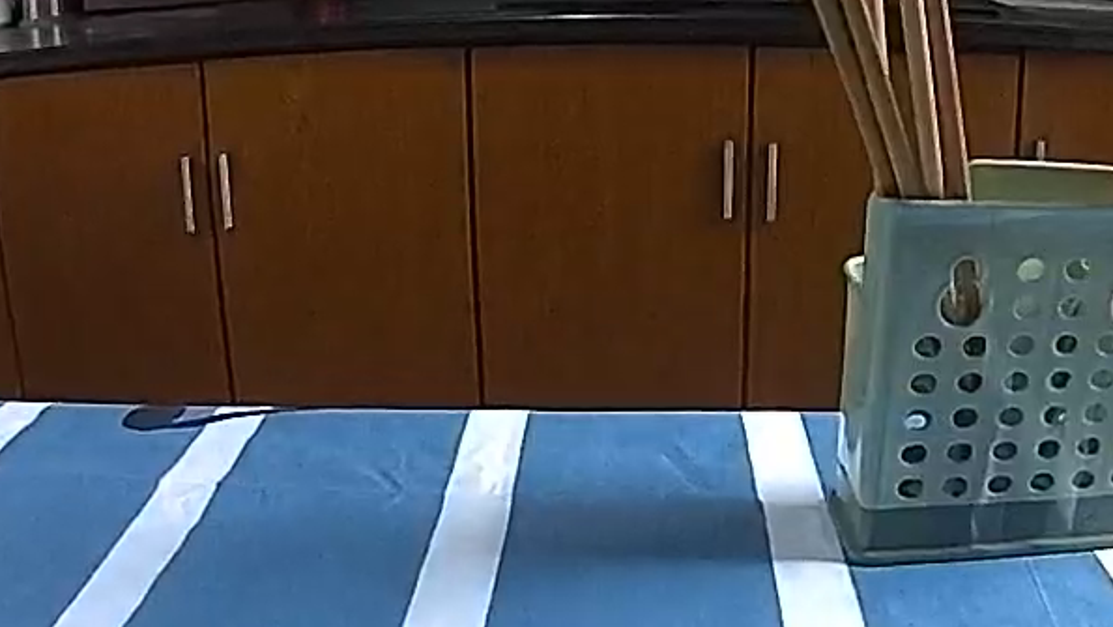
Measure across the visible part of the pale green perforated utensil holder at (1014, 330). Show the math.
True size: about 15.3 cm
Opposite edges: (1009, 552), (1034, 162)
Apparent size = sqrt((1034 - 1009)^2 + (552 - 162)^2) = 391 px
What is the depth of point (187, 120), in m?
1.463
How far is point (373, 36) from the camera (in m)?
1.444
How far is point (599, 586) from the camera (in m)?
0.410
